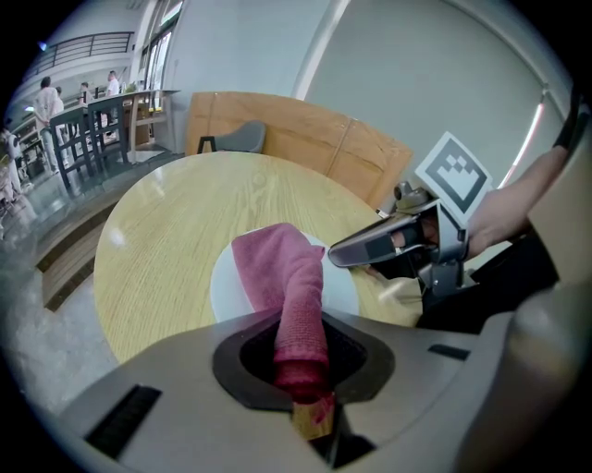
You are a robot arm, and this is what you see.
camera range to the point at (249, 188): 25.7 cm.
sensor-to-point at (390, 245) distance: 12.8 cm.
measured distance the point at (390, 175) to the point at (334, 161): 36.6 cm.
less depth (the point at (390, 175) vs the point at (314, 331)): The point at (314, 331).
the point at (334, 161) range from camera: 82.4 cm.
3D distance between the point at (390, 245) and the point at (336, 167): 86.0 cm.
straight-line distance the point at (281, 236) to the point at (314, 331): 9.5 cm.
